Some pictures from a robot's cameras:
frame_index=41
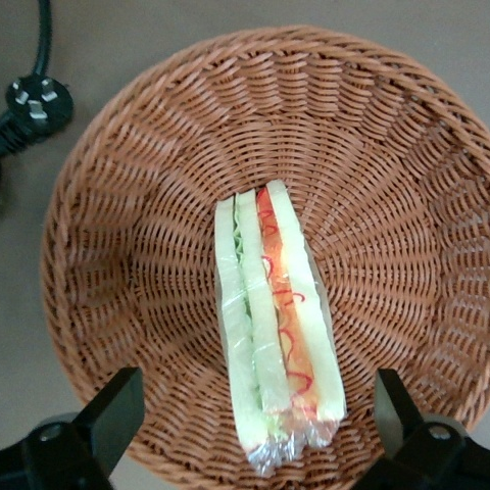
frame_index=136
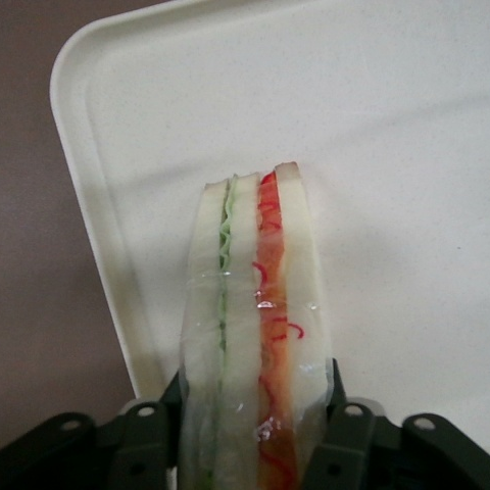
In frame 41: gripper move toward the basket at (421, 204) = 10.3 cm to the right / 6.5 cm up / 12.2 cm forward
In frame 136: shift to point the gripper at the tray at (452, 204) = 9.2 cm to the right / 6.9 cm up
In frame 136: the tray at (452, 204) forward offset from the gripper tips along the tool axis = 4.3 cm
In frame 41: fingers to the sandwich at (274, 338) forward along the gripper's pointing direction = 2.5 cm
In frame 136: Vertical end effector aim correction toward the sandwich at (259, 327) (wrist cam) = up
